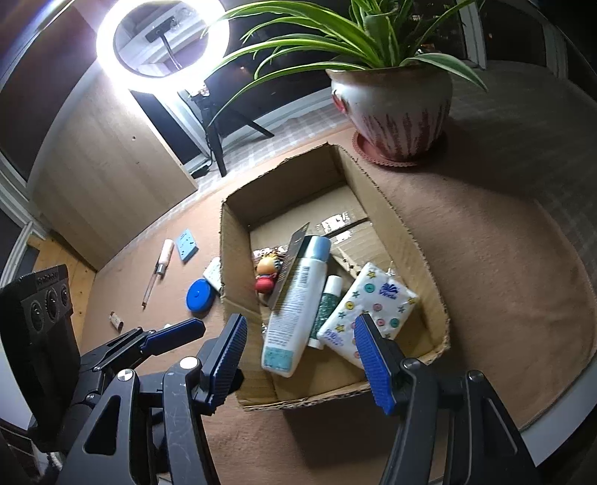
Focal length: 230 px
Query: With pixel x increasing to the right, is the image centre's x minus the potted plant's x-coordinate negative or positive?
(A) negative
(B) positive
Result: A
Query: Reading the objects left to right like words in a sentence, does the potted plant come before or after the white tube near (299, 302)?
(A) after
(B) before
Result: A
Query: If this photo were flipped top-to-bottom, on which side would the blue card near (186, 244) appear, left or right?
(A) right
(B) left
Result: B
